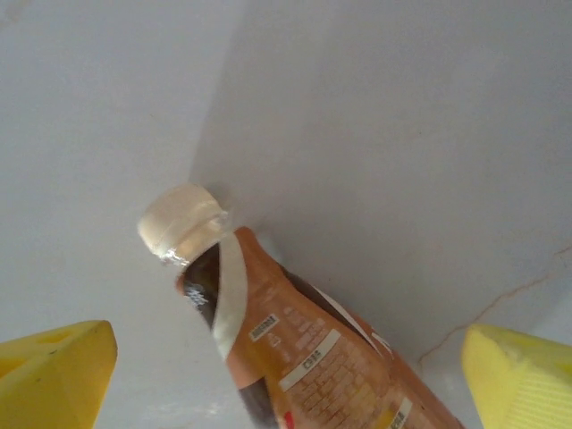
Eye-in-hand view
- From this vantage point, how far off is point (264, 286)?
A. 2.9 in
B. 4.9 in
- B
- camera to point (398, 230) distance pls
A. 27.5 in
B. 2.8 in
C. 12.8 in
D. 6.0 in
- D
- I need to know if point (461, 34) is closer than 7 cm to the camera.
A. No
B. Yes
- A
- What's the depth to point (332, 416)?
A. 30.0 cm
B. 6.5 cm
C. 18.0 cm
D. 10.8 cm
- D
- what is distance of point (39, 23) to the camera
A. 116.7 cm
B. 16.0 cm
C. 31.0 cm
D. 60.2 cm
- B
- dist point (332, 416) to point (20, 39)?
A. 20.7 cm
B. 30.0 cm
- A
